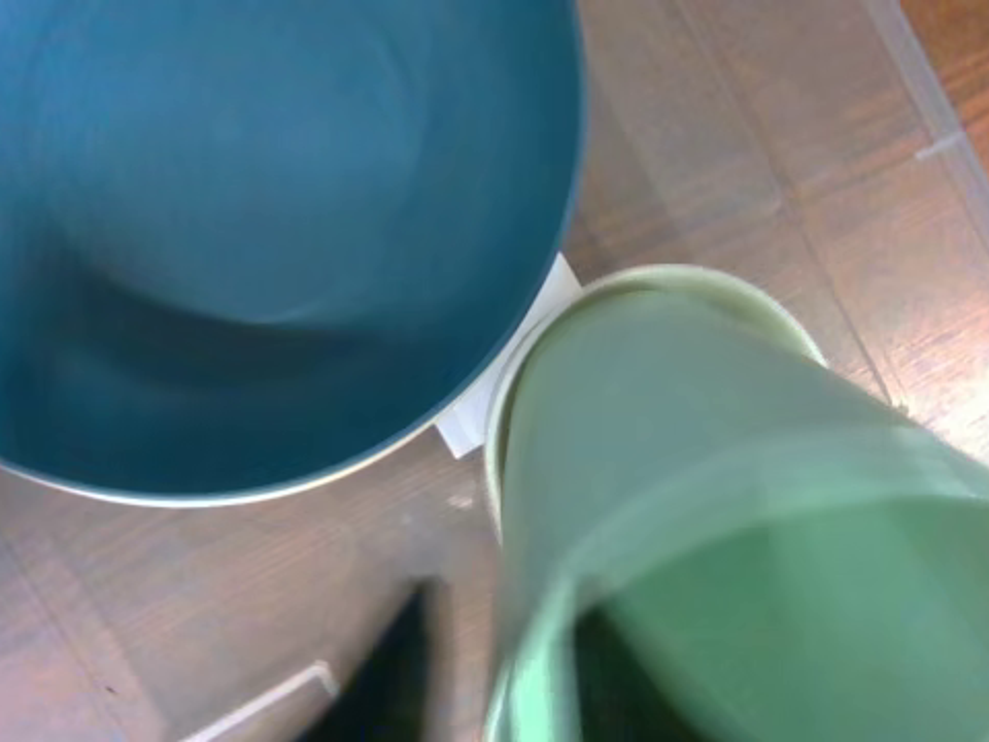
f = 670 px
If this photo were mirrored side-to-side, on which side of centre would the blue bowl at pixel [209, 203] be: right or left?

right

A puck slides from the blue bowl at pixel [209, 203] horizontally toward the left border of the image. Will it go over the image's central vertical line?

no

